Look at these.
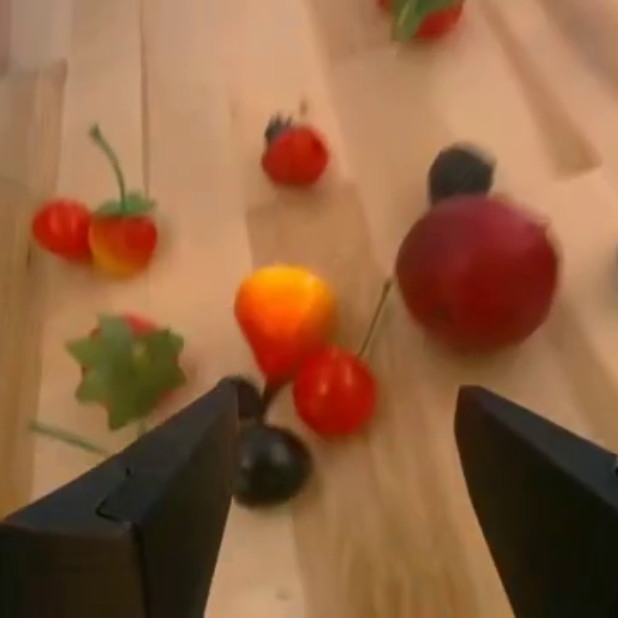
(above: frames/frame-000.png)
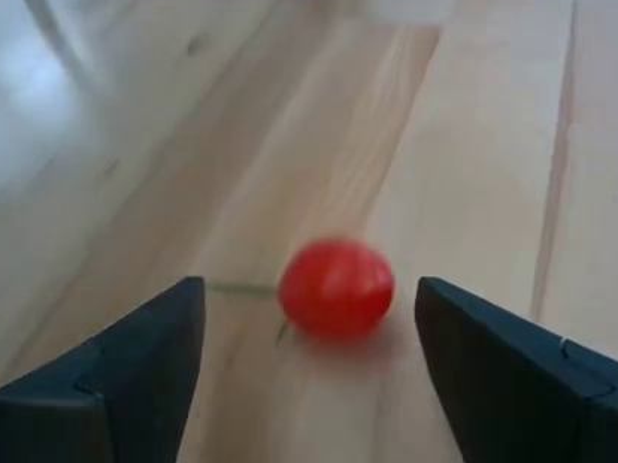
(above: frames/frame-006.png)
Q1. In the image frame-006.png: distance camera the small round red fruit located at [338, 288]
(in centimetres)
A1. About 10.6 cm from the camera.

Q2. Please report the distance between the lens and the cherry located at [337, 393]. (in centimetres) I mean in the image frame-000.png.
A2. Roughly 16.3 cm from the viewpoint.

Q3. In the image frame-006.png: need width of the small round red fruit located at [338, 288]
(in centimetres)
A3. Around 2.4 cm, I'd say.

